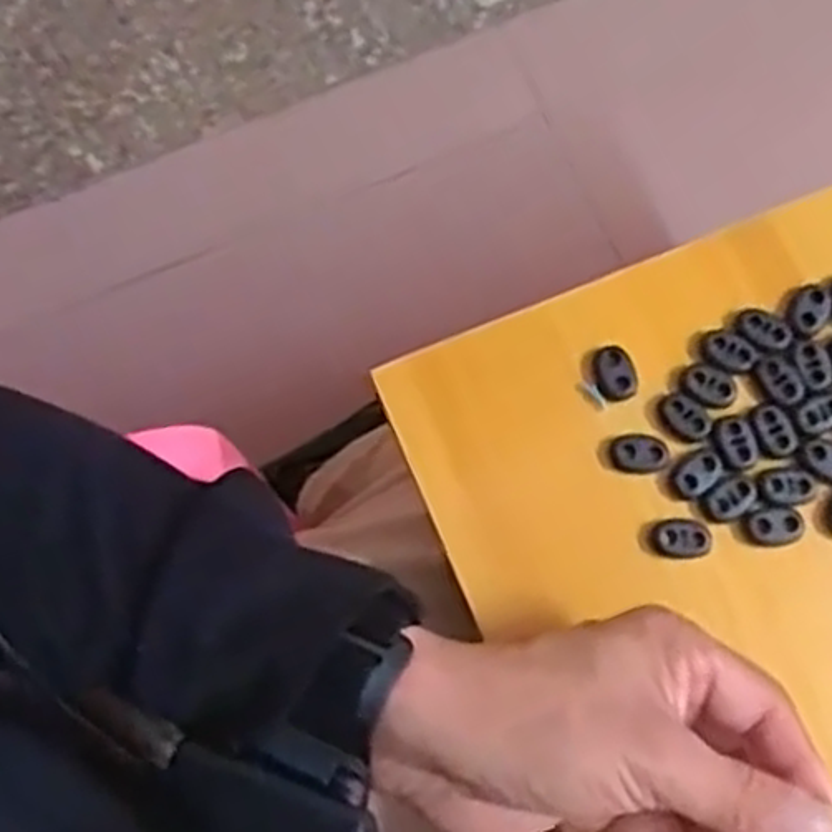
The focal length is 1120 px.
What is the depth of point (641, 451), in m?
0.420
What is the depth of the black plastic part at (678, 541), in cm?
41.7
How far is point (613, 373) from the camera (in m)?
0.429
